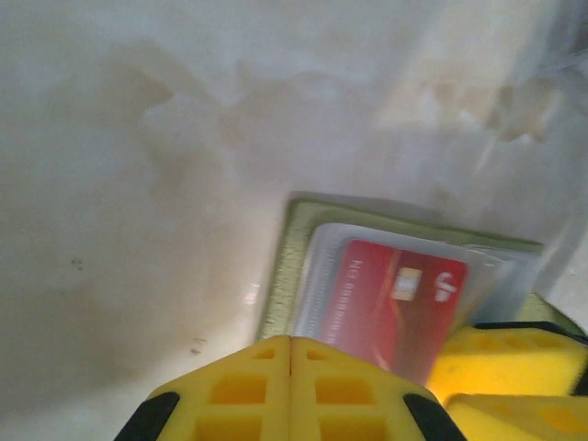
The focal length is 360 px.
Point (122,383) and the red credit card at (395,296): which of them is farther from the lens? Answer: the red credit card at (395,296)
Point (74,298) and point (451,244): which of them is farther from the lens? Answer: point (451,244)
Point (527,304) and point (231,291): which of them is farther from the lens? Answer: point (527,304)
